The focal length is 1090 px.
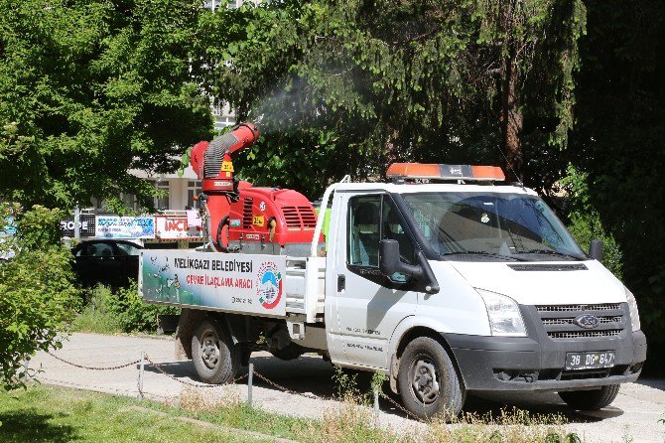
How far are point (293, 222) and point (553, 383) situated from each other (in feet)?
14.5

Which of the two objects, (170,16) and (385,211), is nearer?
(385,211)

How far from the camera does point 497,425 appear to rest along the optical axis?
9664 millimetres

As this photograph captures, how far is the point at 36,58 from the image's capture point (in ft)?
74.9

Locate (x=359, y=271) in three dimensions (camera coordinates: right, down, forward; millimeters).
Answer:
(289, 530, 11500)

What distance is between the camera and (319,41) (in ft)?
57.4

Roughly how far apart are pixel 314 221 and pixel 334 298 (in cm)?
205

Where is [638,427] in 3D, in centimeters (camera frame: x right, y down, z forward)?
(299, 201, 1061)

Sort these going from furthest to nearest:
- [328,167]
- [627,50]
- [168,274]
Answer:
[328,167] → [627,50] → [168,274]

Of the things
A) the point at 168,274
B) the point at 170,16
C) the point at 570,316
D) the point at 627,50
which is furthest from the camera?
the point at 170,16

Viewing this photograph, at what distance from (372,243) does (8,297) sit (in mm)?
4213

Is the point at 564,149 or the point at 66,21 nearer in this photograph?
the point at 564,149

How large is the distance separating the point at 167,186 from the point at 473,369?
56.6m

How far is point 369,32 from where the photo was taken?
16875mm

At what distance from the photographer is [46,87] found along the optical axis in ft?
75.2

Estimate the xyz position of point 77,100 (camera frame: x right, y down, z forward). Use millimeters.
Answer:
(-5562, -2634, 23750)

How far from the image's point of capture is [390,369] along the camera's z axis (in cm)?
1115

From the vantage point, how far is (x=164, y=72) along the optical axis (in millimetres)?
25000

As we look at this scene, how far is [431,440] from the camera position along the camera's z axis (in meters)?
8.59

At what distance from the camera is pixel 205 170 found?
14.8 m

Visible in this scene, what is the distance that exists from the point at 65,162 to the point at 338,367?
13290 millimetres

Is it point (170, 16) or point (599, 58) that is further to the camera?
point (170, 16)

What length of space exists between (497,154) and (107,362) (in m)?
7.21
